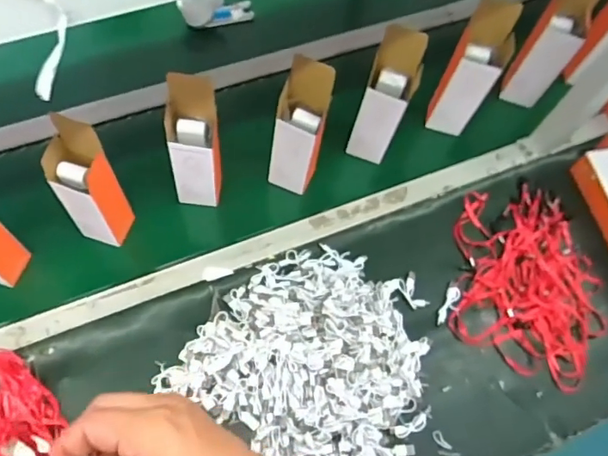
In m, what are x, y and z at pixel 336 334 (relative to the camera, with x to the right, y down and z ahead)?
(0.045, 0.150, 0.728)

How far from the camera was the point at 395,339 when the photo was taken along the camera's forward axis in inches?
29.59

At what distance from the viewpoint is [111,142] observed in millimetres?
879

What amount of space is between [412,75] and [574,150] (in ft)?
1.281

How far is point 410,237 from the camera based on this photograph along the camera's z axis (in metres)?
0.840

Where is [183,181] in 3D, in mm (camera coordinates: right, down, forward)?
(-180, -70, 755)

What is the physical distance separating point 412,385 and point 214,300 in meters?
0.310

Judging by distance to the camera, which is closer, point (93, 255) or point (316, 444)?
point (316, 444)

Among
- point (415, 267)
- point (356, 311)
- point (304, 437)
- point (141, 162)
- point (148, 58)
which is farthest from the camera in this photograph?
point (148, 58)

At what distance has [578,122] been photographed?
0.891 meters

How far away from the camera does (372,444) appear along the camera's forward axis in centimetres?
68.2

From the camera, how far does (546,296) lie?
0.810m

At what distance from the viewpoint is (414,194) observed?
0.888 m

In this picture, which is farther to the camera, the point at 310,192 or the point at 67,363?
the point at 310,192

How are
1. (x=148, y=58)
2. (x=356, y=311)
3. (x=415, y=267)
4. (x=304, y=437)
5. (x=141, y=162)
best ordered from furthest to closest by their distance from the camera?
(x=148, y=58)
(x=141, y=162)
(x=415, y=267)
(x=356, y=311)
(x=304, y=437)

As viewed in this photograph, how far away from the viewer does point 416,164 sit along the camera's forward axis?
1080 millimetres

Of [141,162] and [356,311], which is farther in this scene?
[141,162]

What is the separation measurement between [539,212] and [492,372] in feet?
0.957

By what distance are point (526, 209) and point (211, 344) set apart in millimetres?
578

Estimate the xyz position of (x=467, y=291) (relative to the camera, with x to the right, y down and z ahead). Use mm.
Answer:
(258, 100, 828)

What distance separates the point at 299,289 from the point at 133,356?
260mm

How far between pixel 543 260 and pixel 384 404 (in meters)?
0.354

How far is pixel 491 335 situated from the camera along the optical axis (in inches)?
31.45
